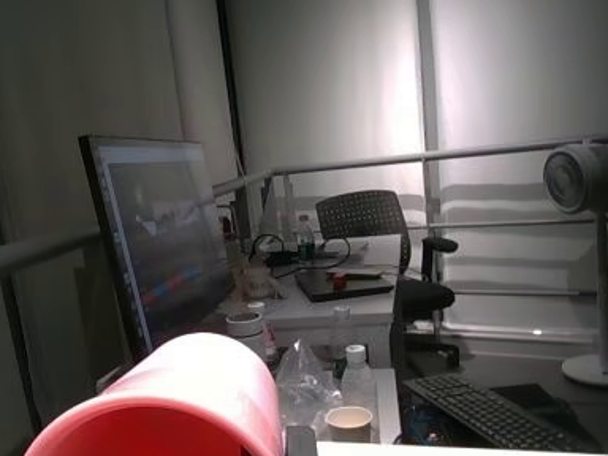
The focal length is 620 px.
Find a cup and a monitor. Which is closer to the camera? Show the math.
Cup: pixel (347, 421), depth ≈ 98.2 cm
Monitor: pixel (152, 195), depth ≈ 115.4 cm
Depths: 98.2 < 115.4
Closer: cup
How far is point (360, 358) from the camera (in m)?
1.052
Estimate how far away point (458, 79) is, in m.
2.816
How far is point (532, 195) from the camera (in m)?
2.832
